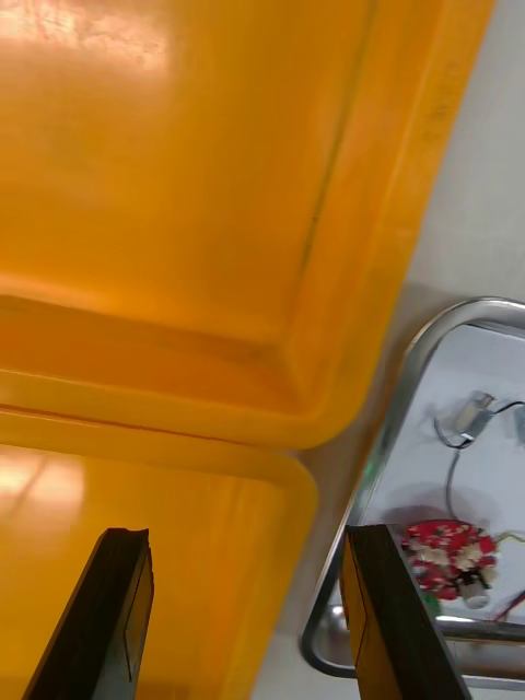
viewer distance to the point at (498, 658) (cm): 29.9
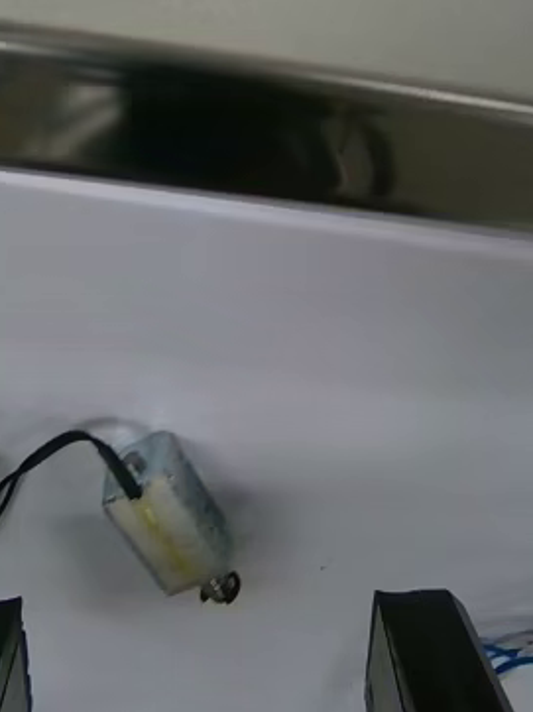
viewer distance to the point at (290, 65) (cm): 9.2
